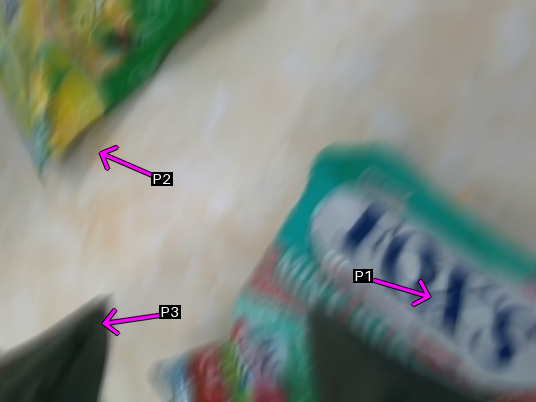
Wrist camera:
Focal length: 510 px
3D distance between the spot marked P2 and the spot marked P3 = 179 millimetres
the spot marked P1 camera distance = 184 millimetres
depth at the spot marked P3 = 140 millimetres
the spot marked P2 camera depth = 298 millimetres
